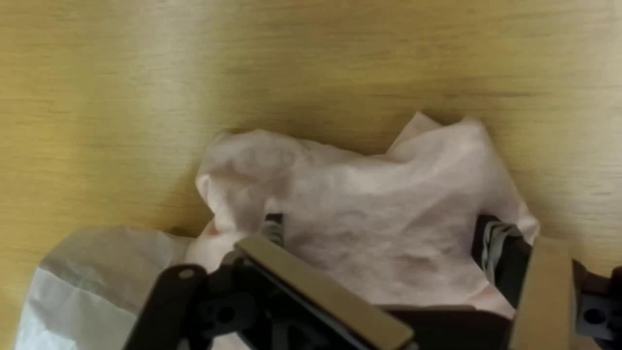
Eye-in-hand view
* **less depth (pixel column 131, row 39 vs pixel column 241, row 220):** pixel column 241, row 220
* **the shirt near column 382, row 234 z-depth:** 17.2 centimeters
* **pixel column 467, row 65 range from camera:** 16.4 centimeters
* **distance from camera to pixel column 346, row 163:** 17.0 centimeters
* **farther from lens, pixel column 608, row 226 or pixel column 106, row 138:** pixel column 106, row 138
